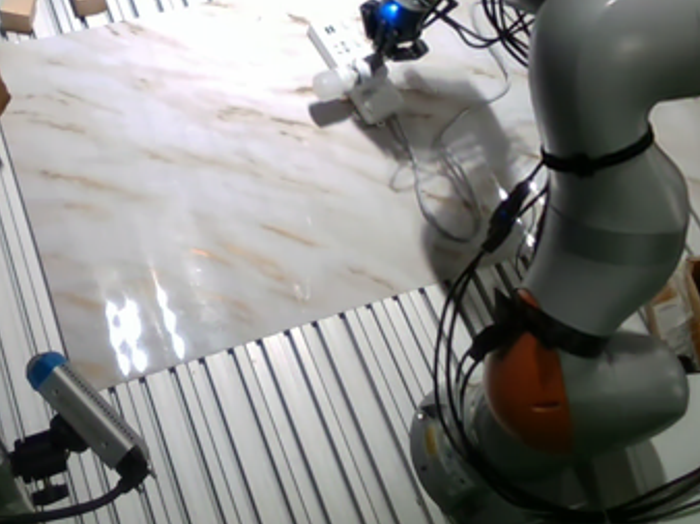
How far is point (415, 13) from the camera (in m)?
1.358
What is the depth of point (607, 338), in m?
0.939
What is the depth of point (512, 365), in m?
0.967
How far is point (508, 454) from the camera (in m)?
0.994
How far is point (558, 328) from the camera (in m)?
0.940
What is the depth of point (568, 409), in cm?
95.0
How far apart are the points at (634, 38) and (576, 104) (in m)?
0.075
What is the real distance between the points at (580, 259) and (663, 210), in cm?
9.0
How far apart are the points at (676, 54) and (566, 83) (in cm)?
9.6
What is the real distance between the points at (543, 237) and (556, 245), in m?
0.026
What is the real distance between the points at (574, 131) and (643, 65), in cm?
8.4
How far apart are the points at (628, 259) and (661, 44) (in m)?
0.211
